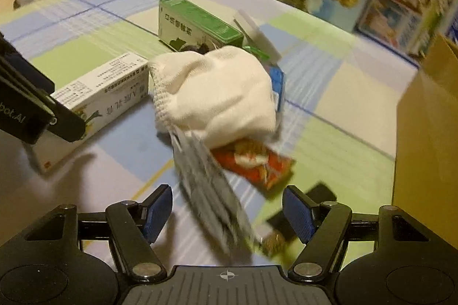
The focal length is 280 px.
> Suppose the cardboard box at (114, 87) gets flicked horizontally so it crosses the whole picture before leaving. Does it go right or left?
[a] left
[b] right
[b] right
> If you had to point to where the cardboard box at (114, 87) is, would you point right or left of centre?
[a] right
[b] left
[b] left
